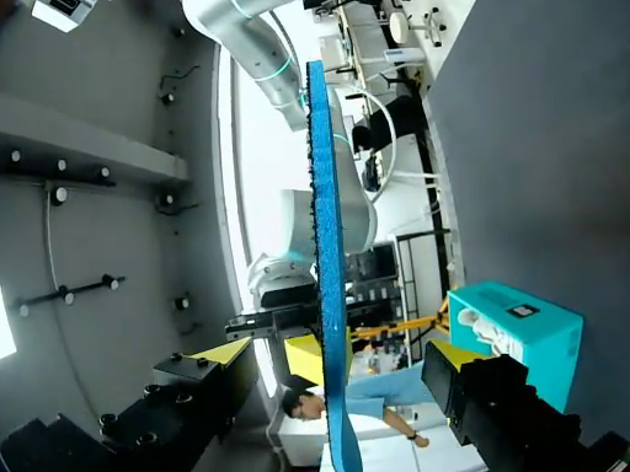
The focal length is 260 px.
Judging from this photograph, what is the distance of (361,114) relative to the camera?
301.2 cm

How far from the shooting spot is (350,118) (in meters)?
3.025

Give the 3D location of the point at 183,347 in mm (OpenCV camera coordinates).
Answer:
(-1643, 1333, 2697)

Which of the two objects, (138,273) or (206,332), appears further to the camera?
(206,332)

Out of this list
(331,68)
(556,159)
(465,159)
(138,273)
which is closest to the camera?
(556,159)

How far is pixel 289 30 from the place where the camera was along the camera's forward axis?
3267 millimetres

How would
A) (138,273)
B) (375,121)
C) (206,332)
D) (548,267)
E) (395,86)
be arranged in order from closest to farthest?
(548,267)
(375,121)
(395,86)
(138,273)
(206,332)

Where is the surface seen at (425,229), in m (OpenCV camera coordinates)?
(1.360, -0.091, 3.024)

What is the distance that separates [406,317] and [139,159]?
10.501ft

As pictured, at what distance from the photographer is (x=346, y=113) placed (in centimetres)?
304.7

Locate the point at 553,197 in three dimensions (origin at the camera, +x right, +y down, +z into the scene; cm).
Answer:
(40.4, -7.3, 30.2)

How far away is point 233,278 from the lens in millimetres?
3057

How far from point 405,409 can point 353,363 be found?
0.949 meters

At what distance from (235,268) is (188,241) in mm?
776

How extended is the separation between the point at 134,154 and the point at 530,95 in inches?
109.97

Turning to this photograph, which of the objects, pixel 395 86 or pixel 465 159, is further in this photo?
pixel 395 86

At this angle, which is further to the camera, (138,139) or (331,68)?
(331,68)

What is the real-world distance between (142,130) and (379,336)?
3681 mm

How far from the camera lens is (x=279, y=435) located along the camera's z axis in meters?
2.717

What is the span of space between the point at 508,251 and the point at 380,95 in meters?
2.947

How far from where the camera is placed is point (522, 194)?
400 mm

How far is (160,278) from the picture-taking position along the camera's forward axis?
8.582 feet

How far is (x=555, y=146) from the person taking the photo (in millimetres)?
267
